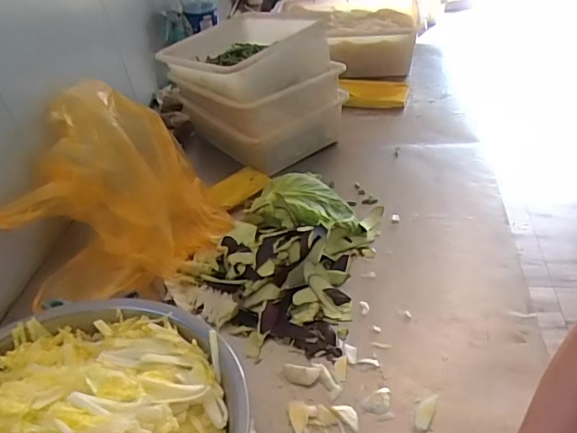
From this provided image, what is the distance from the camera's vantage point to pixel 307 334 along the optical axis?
0.706m

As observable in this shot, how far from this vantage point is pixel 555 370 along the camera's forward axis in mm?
365

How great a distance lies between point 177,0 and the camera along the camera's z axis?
132.1 centimetres

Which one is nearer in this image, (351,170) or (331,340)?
(331,340)

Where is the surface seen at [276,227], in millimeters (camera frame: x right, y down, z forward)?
(-19, 18, 840)

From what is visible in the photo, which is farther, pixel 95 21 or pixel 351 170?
pixel 95 21

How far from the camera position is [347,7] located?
4.317 feet

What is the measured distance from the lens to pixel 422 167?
0.989 meters

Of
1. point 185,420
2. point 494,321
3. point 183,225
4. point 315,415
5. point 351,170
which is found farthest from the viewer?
point 351,170

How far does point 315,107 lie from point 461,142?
0.316 m

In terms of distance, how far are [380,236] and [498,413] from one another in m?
0.345

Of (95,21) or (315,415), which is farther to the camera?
(95,21)

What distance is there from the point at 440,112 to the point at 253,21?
450 millimetres

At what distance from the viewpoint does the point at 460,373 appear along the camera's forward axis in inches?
25.25

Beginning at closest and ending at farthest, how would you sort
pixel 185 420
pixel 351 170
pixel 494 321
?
pixel 185 420 < pixel 494 321 < pixel 351 170

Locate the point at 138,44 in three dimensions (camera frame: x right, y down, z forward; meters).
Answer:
(-0.338, -0.388, 1.210)

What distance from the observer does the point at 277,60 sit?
87.0cm

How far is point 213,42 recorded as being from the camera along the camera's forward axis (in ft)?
3.776

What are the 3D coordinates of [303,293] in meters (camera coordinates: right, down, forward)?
(0.023, 0.110, 0.745)

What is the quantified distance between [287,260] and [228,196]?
0.758 feet

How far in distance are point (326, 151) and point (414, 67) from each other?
424 millimetres

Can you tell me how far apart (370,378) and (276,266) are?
8.47 inches

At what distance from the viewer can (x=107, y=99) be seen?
0.885m
